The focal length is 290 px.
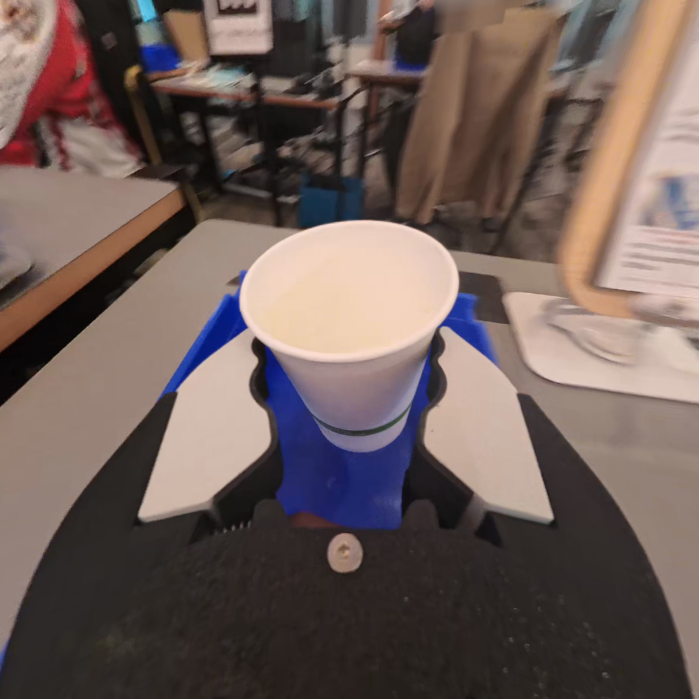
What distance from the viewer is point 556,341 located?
14.68 inches

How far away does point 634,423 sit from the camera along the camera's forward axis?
30.3cm

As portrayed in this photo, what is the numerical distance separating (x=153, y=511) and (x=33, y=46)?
938mm

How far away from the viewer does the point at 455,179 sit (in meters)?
1.52

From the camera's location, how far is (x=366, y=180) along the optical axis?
2.71 m

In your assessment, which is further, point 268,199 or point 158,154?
point 268,199

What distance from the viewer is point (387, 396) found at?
0.413 ft

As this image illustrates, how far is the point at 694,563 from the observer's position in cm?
22.2

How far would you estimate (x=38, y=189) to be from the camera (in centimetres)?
47.3

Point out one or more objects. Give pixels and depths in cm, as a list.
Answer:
- blue bin (467, 321): 25.5 cm
- white paper cup (346, 332): 16.3 cm

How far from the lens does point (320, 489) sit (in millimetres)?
240

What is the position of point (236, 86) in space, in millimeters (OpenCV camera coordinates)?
(-702, -1630, 1815)

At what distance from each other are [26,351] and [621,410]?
2.158 ft

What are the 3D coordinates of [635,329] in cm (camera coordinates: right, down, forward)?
(38.1, -2.7, 39.2)

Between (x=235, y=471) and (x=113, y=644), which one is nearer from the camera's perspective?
(x=113, y=644)

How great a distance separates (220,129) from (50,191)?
4065mm

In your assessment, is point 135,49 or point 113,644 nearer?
point 113,644

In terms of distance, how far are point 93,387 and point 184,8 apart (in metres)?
2.55
